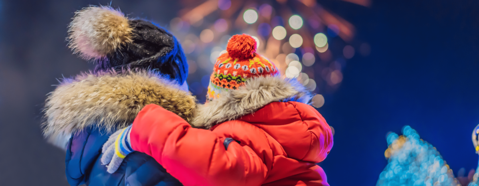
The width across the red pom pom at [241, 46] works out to 7 cm.
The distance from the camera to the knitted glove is 51 cm.
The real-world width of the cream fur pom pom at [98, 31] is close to 15 cm.
